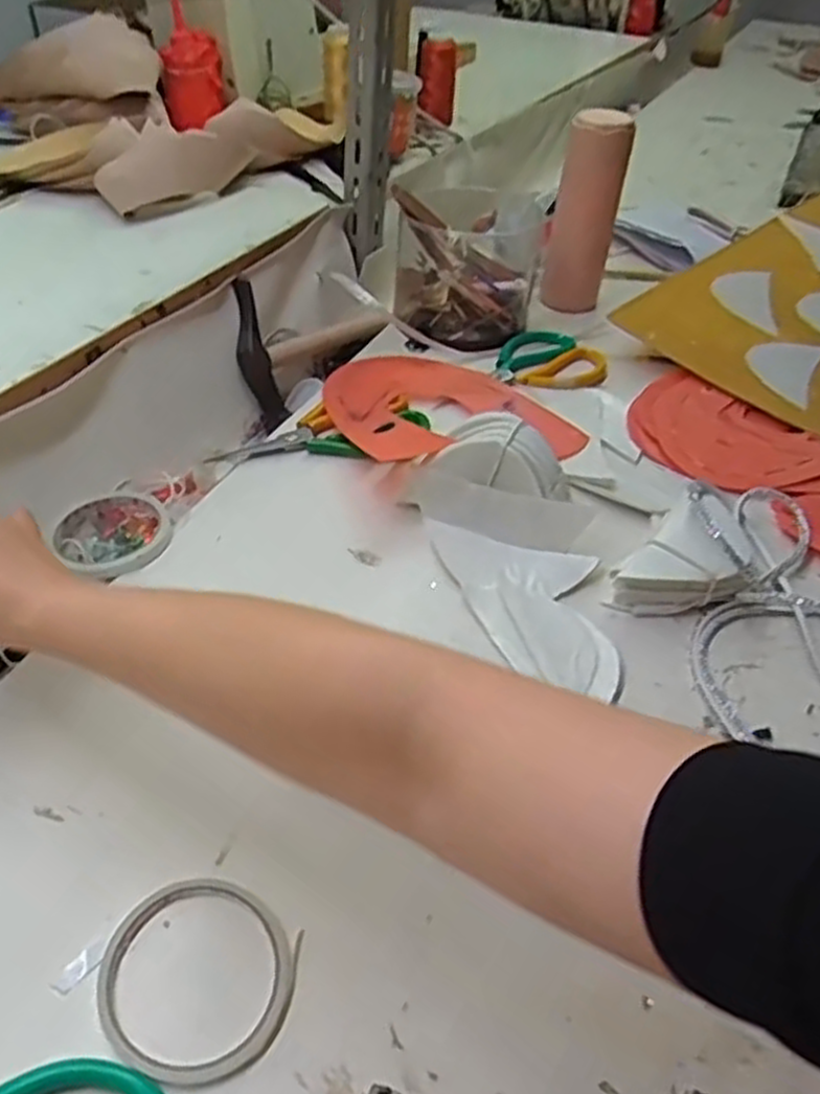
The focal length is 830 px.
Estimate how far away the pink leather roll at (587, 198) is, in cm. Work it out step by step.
Edges: (608, 108), (562, 312)
Physical span: about 21.8 cm
Apparent span = sqrt((608 - 562)^2 + (312 - 108)^2) = 209 px
Distance from the camera = focal length * physical span / apparent span = 830 * 21.8 / 209 = 86.6 cm
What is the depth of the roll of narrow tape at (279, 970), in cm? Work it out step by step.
Edges: (195, 877), (195, 1089)
Physical span: about 9.8 cm
Apparent span = 1089 - 877 = 212 px
Distance from the camera = focal length * physical span / apparent span = 830 * 9.8 / 212 = 38.4 cm
